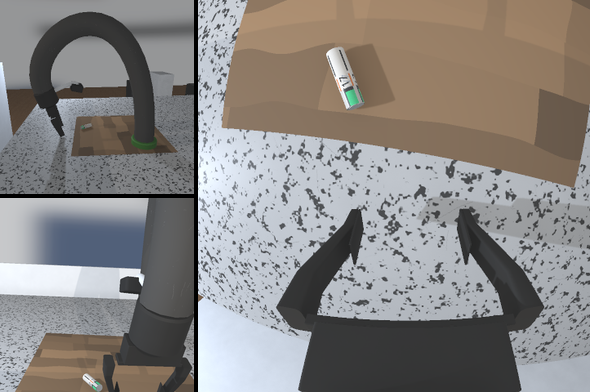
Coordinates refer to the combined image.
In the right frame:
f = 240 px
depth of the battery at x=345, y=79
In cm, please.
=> Somewhere near 15.8 centimetres.
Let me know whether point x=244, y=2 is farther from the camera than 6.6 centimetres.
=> Yes.
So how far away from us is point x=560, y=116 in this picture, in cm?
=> I'd say 15.6 centimetres.
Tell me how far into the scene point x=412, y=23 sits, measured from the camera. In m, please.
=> Roughly 0.154 metres.
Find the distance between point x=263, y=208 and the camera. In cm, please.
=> That's 20.9 centimetres.
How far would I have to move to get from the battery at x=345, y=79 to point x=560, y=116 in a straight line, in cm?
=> Estimated: 17.2 centimetres.
